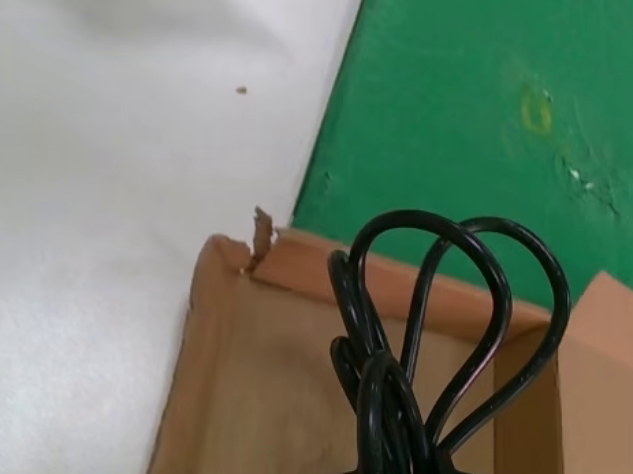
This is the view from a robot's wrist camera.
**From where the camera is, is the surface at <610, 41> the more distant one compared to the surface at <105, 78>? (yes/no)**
yes

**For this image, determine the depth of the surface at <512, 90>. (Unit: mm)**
about 462 mm

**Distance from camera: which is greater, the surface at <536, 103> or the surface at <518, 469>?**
the surface at <536, 103>

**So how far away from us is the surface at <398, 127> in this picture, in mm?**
about 395 mm

